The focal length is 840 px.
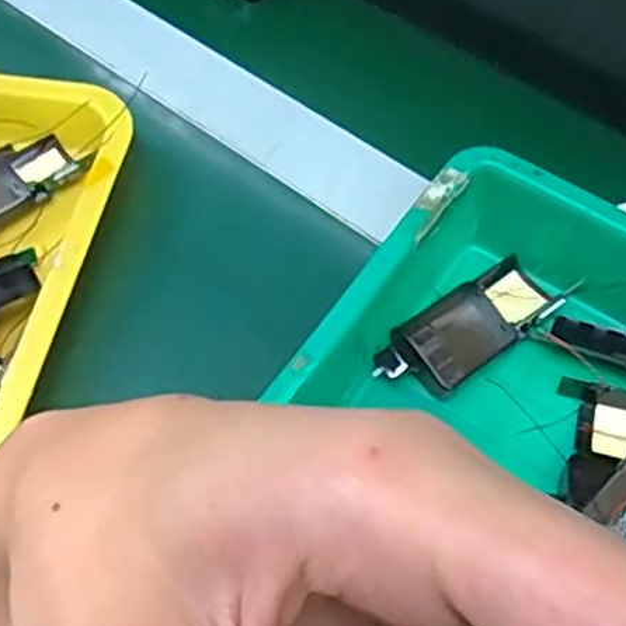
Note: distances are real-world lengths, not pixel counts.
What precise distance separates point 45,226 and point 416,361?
0.207 m

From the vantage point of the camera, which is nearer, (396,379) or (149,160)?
(396,379)

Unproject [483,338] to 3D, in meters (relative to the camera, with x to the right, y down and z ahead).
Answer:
(0.076, 0.011, 0.373)

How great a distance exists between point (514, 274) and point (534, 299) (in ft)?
0.063

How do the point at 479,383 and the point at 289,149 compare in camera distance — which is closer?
the point at 479,383

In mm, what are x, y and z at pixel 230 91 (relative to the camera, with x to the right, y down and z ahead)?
(-48, -130, 491)

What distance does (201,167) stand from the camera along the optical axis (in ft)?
1.512

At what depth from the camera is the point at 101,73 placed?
0.500 m

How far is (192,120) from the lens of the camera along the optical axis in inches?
18.82

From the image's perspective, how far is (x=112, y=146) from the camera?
433 mm

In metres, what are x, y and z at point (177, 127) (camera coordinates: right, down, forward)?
(-0.077, -0.106, 0.474)

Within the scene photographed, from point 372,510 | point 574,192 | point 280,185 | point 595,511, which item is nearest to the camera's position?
point 372,510

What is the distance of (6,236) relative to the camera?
43.6cm

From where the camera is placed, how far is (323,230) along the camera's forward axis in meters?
0.442

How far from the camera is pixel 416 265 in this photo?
37.2 centimetres

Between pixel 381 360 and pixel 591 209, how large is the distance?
0.112 metres

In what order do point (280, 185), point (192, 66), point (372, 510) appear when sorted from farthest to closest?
point (192, 66) → point (280, 185) → point (372, 510)

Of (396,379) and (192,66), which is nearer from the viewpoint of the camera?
(396,379)

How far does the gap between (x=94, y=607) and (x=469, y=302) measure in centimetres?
28.2

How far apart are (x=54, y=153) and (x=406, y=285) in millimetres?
223

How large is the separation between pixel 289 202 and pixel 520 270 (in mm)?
128

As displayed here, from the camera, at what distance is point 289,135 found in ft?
1.550

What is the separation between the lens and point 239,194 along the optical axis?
0.453 meters
